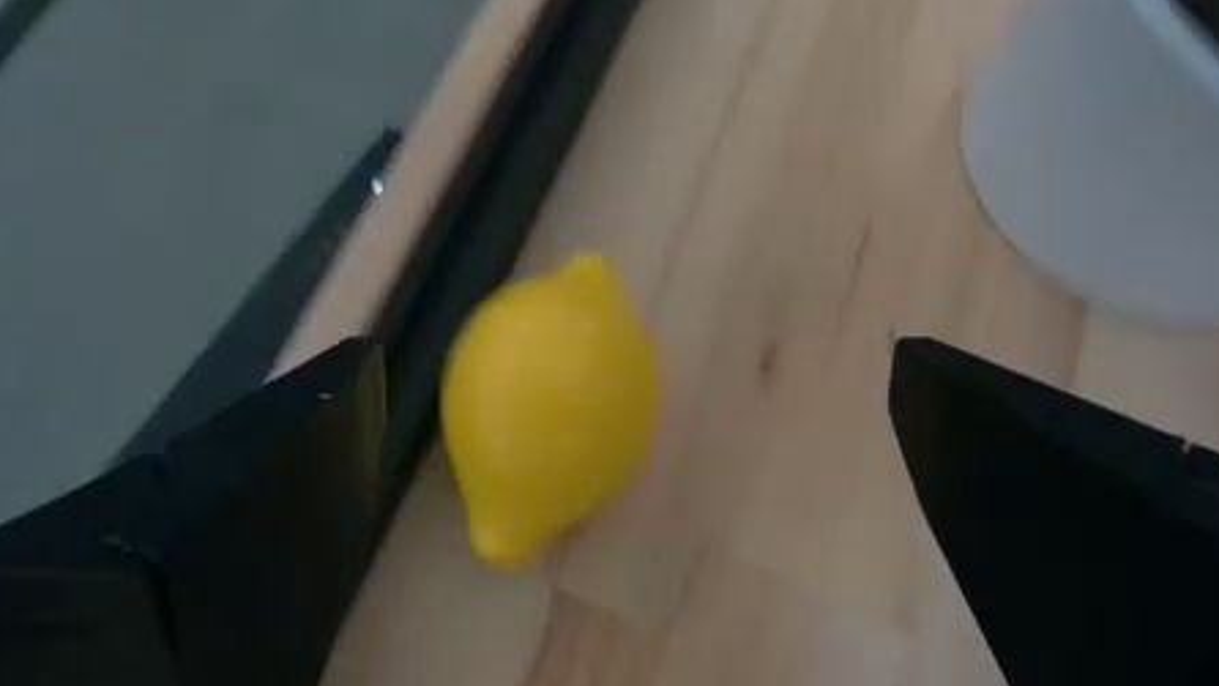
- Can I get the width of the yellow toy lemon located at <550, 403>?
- 4.7 cm
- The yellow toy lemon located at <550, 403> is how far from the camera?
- 17.0 cm
